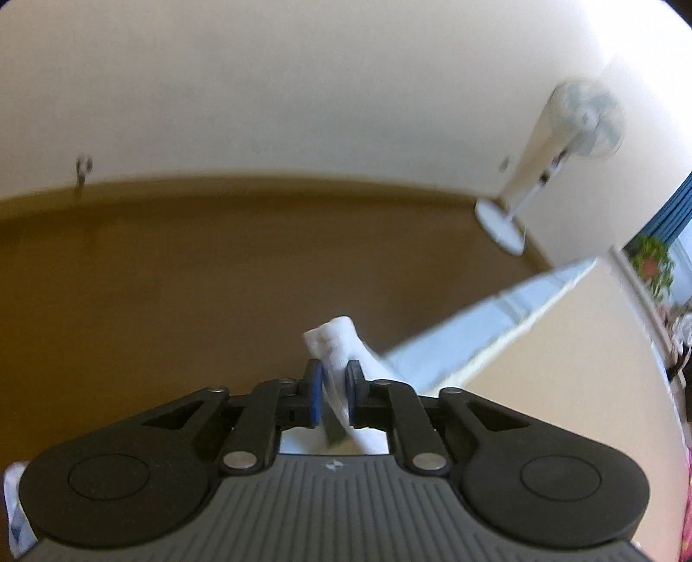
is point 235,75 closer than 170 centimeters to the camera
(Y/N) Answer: Y
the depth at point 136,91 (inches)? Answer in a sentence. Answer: In camera coordinates, point 136,91 has a depth of 23.7 inches.
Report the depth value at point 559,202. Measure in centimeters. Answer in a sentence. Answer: Seen from the camera, point 559,202 lies at a depth of 157.1 centimeters.
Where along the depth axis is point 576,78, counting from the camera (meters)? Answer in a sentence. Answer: Measured from the camera, point 576,78 is 1.044 meters away.
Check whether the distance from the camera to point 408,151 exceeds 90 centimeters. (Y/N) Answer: Y
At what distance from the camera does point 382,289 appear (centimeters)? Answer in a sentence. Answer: Measured from the camera, point 382,289 is 100.6 centimeters away.
